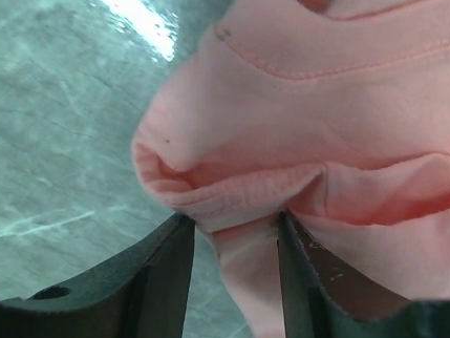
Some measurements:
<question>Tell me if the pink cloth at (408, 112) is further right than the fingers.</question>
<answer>yes</answer>
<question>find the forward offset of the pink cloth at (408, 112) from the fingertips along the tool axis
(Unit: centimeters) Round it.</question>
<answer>Something like 2 cm.</answer>
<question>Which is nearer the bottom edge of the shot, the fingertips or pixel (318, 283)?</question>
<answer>Pixel (318, 283) is nearer the bottom of the shot than the fingertips.</answer>
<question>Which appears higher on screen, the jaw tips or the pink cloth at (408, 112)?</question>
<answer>The pink cloth at (408, 112) is higher in the 2D image.</answer>
